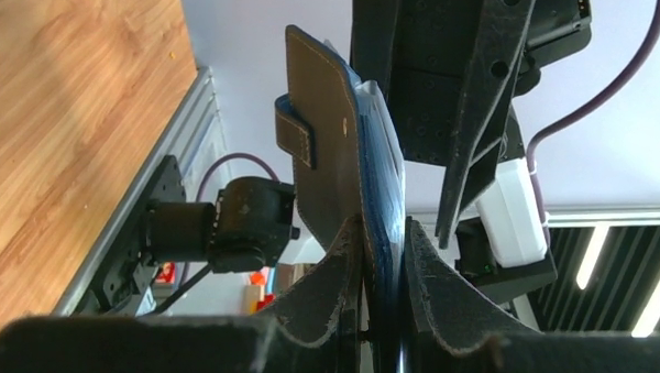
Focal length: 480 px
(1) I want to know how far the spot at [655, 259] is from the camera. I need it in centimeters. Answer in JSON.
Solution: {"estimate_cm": 279.0}
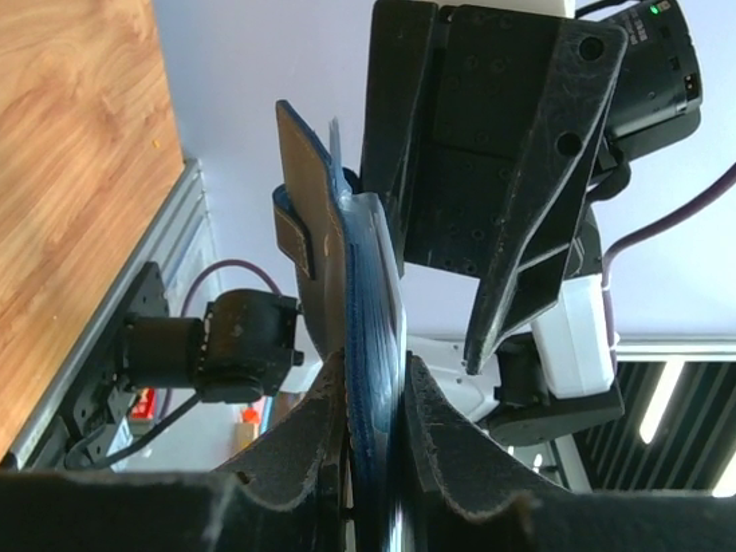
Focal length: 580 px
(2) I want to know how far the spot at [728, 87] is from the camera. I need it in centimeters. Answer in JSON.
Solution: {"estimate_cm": 66.2}
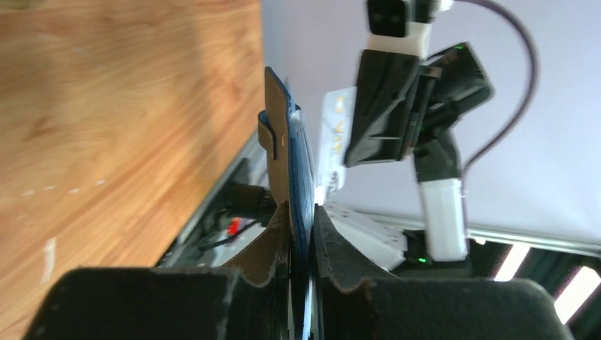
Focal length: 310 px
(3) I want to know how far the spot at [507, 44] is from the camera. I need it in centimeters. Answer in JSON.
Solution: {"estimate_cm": 60.2}
